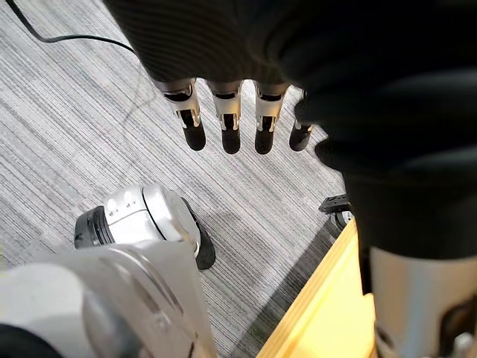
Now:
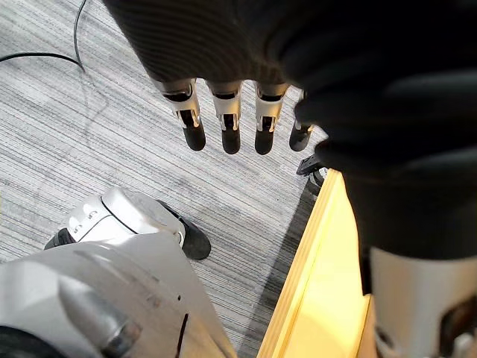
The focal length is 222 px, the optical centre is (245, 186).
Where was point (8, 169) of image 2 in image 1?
[55, 136]
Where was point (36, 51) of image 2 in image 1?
[111, 39]
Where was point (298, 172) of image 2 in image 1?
[320, 209]
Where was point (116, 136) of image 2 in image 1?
[159, 131]
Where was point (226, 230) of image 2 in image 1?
[234, 247]
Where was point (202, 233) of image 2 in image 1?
[211, 243]
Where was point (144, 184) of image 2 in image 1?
[171, 181]
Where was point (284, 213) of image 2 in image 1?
[296, 246]
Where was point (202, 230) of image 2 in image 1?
[212, 240]
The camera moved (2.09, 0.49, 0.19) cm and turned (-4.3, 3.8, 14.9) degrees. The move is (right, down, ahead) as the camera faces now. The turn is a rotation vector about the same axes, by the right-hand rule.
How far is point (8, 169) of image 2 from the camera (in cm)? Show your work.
In image 1: (55, 136)
Lens distortion: small
With the camera's turn undone = (55, 136) rotated by (4.3, -3.8, -14.9) degrees = (16, 171)
Shift in x = 16 - 8 = 8 px, too small to triangulate
Estimated depth ≈ 45.6 cm
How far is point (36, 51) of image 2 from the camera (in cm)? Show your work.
In image 1: (111, 39)
Lens distortion: small
With the camera's turn undone = (111, 39) rotated by (4.3, -3.8, -14.9) degrees = (43, 52)
Shift in x = 43 - 36 = 7 px, too small to triangulate
Estimated depth ≈ 48.9 cm
